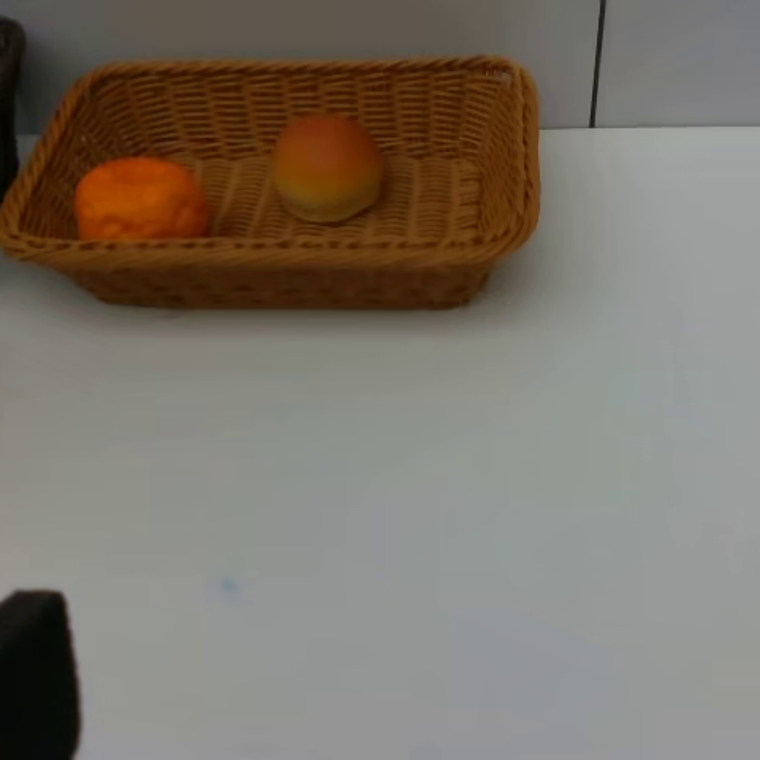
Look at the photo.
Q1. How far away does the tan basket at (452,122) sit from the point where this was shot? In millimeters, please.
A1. 619 mm

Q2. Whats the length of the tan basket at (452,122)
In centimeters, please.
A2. 28.8 cm

